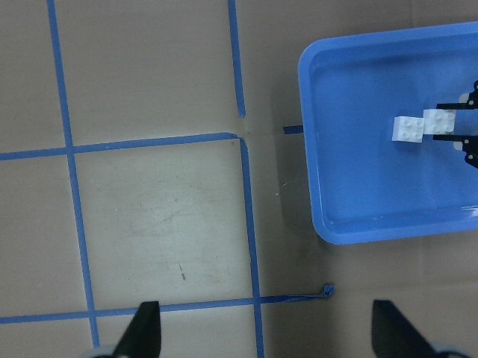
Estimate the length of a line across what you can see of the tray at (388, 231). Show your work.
Actual size ≈ 26.1 cm
Edges: (386, 32), (406, 237)
Apparent size = sqrt((406 - 386)^2 + (237 - 32)^2) = 206 px
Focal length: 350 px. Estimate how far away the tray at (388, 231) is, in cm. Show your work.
Distance = focal length * actual size / apparent size = 350 * 26.1 / 206 = 44.3 cm
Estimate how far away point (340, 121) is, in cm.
47.3
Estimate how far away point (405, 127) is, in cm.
45.4
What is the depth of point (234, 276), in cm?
49.6
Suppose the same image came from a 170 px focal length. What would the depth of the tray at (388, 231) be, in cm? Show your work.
Distance = focal length * actual size / apparent size = 170 * 26.1 / 206 = 21.5 cm
